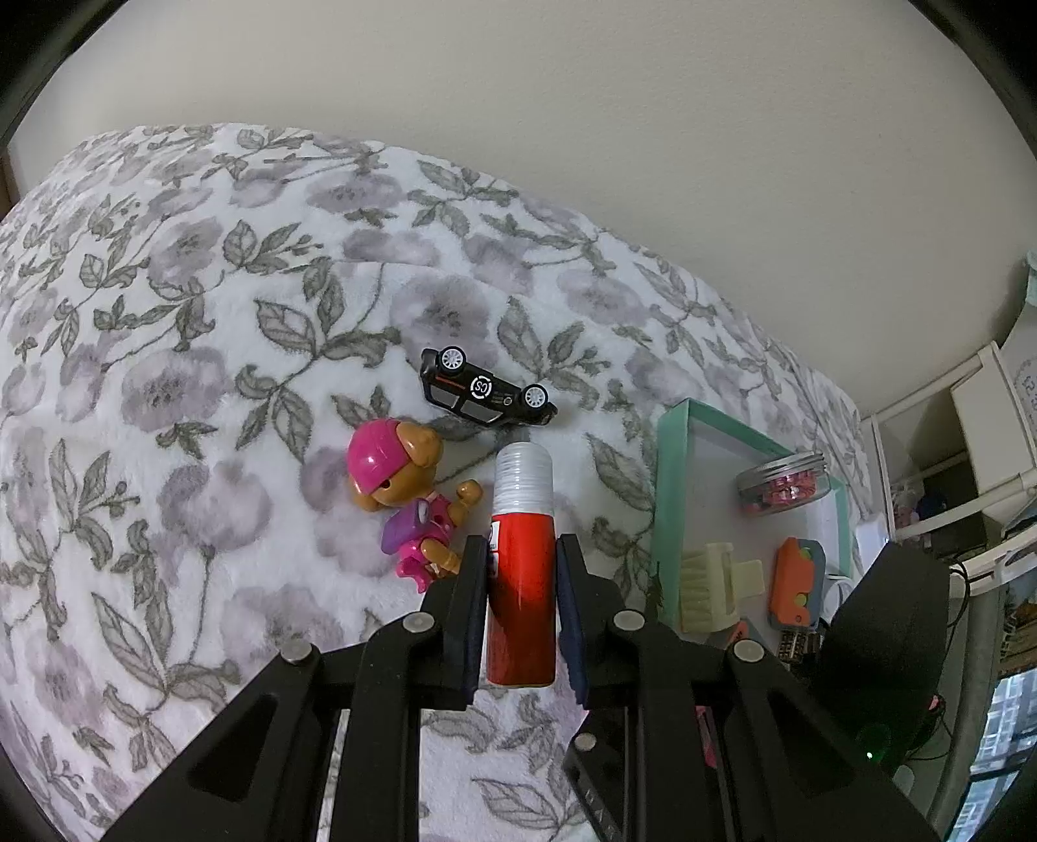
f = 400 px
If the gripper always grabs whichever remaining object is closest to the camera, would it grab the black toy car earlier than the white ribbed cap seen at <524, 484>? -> no
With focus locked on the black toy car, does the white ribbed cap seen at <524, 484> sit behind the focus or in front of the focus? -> in front of the focus
